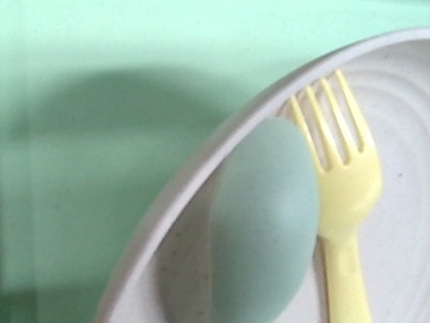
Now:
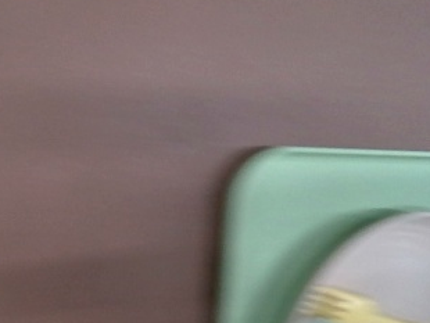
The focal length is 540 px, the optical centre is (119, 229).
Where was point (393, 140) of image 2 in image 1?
out of view
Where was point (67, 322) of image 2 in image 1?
out of view
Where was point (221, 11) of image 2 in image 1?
out of view
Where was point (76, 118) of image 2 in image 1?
out of view
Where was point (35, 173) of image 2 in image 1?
out of view
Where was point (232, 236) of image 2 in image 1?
out of view
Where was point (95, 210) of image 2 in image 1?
out of view
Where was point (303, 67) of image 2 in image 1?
out of view
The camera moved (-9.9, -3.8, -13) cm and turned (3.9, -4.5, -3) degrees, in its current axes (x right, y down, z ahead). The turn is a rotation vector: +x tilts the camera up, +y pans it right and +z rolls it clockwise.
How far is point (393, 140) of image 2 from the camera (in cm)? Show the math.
In image 1: out of view, so can't triangulate
Depth: about 35.0 cm
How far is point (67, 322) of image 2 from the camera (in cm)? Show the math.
In image 1: out of view, so can't triangulate
Depth: about 29.5 cm
